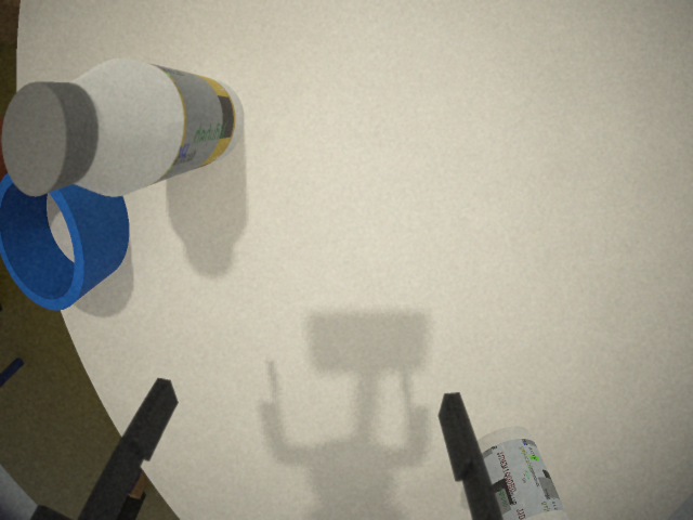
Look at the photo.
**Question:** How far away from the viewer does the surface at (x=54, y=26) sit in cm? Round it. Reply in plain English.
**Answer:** Relative to the camera, the surface at (x=54, y=26) sits at a depth of 14 centimeters.

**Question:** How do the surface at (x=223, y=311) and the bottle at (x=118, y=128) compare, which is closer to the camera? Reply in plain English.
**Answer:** Checking the surface at (x=223, y=311) against the bottle at (x=118, y=128), the one with less depth is the bottle at (x=118, y=128).

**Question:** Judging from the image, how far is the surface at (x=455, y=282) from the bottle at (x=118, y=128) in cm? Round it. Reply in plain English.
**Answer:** Straight-line distance, the surface at (x=455, y=282) to the bottle at (x=118, y=128): 19 centimeters.

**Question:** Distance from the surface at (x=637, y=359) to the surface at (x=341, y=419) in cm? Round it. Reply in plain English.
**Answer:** The 3D distance between the surface at (x=341, y=419) and the surface at (x=637, y=359) comes to 27 centimeters.

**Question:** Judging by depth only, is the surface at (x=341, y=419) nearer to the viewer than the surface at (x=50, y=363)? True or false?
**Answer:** True

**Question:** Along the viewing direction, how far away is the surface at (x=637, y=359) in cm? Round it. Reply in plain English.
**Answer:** The surface at (x=637, y=359) appears at a camera distance of 23 centimeters.

